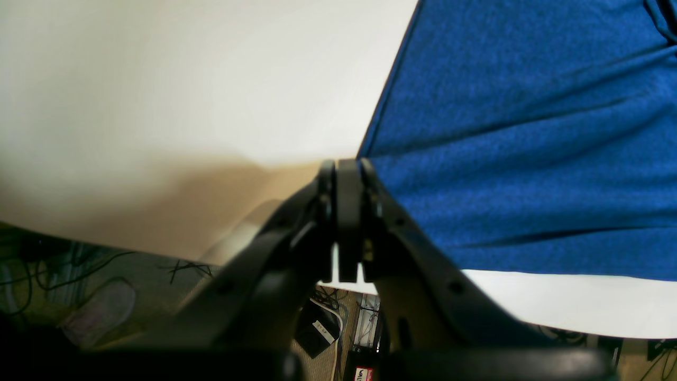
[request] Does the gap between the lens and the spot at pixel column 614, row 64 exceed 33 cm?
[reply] No.
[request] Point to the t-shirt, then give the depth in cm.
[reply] column 528, row 132, 18.8 cm
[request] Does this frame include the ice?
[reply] No.
